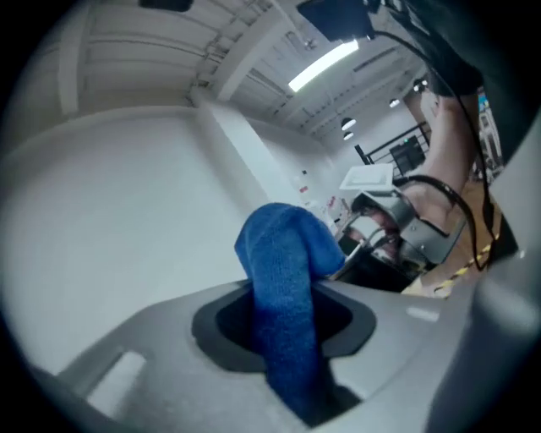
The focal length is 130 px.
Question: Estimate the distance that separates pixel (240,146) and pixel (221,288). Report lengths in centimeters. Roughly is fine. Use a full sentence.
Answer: Pixel (221,288) lies at a distance from pixel (240,146) of about 129 cm.

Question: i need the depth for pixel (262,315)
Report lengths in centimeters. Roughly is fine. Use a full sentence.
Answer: Pixel (262,315) sits 8 cm from the camera.

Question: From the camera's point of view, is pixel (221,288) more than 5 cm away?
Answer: Yes.

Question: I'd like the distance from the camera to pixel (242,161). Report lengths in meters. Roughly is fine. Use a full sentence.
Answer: The depth of pixel (242,161) is 1.08 m.

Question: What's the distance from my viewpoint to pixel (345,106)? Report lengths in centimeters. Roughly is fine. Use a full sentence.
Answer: In this image, the depth of pixel (345,106) is roughly 294 cm.

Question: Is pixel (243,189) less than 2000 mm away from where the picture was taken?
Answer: Yes.

